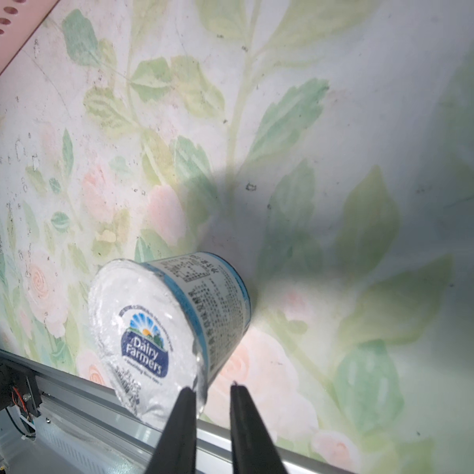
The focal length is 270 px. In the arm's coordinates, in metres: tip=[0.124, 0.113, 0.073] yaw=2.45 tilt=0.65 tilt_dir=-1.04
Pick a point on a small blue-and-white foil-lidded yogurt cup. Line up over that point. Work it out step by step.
Small blue-and-white foil-lidded yogurt cup: pixel (164, 328)
Going straight down, the gripper lands at: (278, 318)
Error right in the picture ≈ -0.023 m
Error up in the picture ≈ 0.016 m (as if seen from straight overhead; perspective puts the point's pixel below the landing spot)
Picture right, in the arm's axes = (cos(yaw), sin(yaw)) = (cos(2.45), sin(2.45)) = (-0.770, 0.638)
Picture up, in the arm's axes = (-sin(yaw), cos(yaw)) = (-0.638, -0.770)
Move = error right · picture right + error up · picture up = -0.023 · (-0.770, 0.638) + 0.016 · (-0.638, -0.770) = (0.008, -0.027) m
Target = tip + move = (0.124, 0.113) + (0.008, -0.027) = (0.132, 0.086) m
Length of the move = √(0.008² + (-0.027)²) = 0.028 m
Lined up already (within 0.02 m)? 0.028 ≥ 0.02, so no
